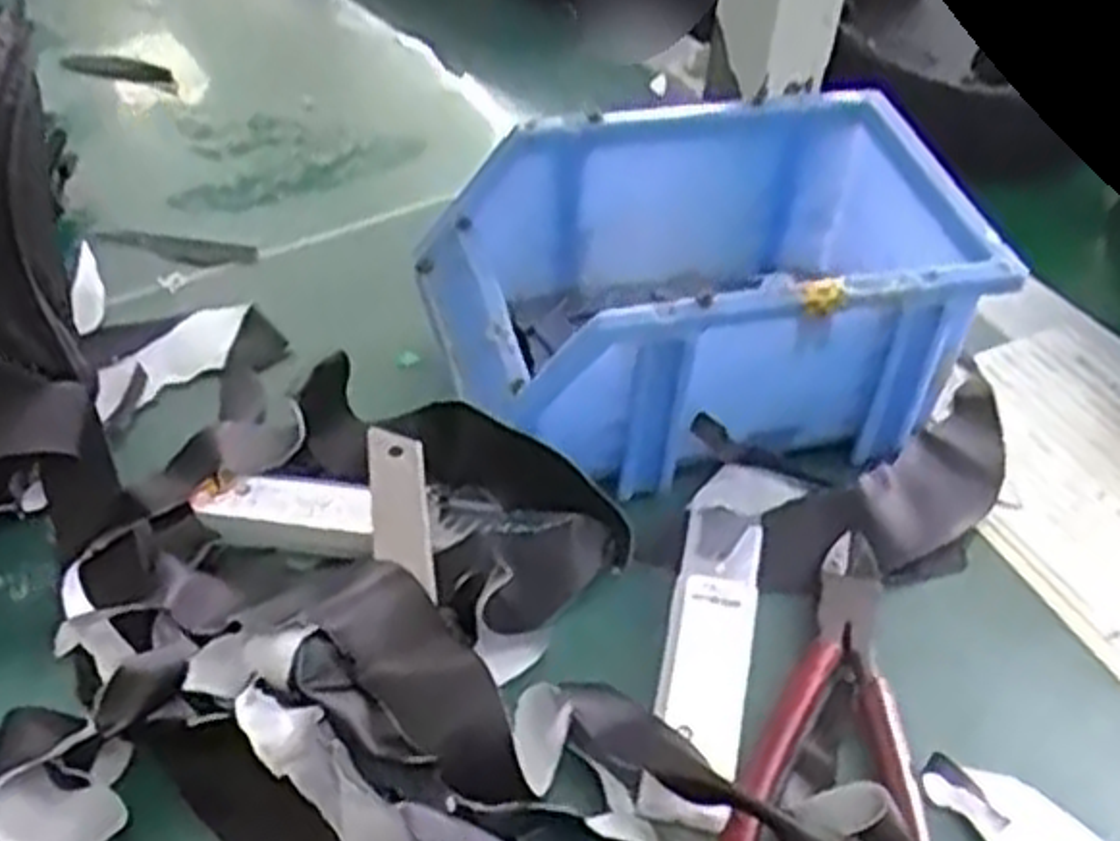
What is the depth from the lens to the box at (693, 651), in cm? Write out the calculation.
Opposite edges: (731, 511), (681, 826)
True size parallel to the image plane ≈ 9.6 cm
Size in the image = √((731 - 681)² + (826 - 511)²) = 319 px
Focal length ≈ 1220 px
Depth = focal length × true size / size in the image = 1220 × 9.6 / 319 = 36.7 cm
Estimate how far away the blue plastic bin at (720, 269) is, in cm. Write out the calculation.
Opposite edges: (433, 335), (1022, 261)
True size parallel to the image plane ≈ 21.0 cm
Size in the image = √((1022 - 433)² + (335 - 261)²) = 594 px
Depth = focal length × true size / size in the image = 1220 × 21.0 / 594 = 43.1 cm
